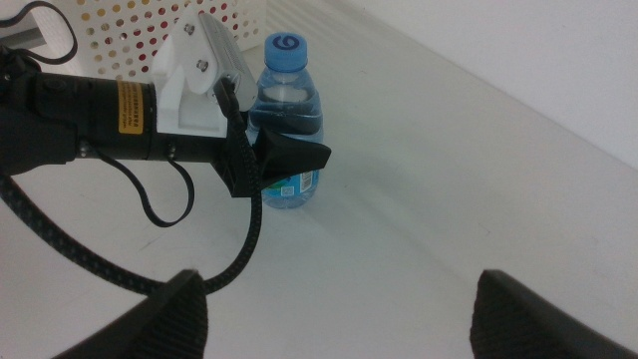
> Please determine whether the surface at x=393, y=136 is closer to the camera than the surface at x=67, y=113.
No
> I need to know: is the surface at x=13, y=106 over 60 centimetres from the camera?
No
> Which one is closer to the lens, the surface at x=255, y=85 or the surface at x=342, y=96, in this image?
The surface at x=255, y=85.
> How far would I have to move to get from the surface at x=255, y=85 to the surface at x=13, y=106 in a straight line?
That's roughly 14.7 centimetres.
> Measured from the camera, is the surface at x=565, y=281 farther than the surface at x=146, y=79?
No
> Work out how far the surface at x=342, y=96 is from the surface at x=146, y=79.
~23.8 centimetres
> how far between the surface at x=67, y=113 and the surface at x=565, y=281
My estimate is 42.3 centimetres.
